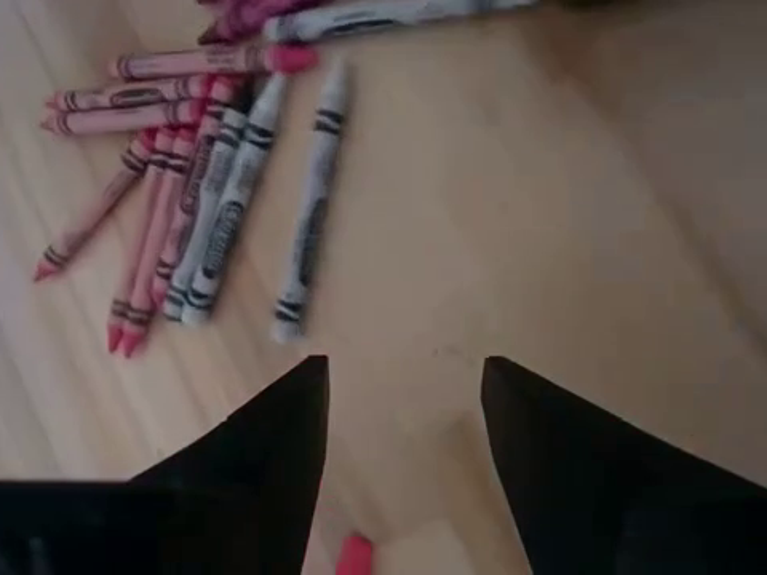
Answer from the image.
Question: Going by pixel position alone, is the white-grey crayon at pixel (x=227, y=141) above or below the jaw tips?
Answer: above

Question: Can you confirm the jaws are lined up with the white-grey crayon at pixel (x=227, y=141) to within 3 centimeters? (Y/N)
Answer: N

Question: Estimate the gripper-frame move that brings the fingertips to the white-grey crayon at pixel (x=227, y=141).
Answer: left: 5.7 centimeters, up: 4.3 centimeters, forward: 8.7 centimeters

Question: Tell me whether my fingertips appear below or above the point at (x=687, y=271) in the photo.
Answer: below

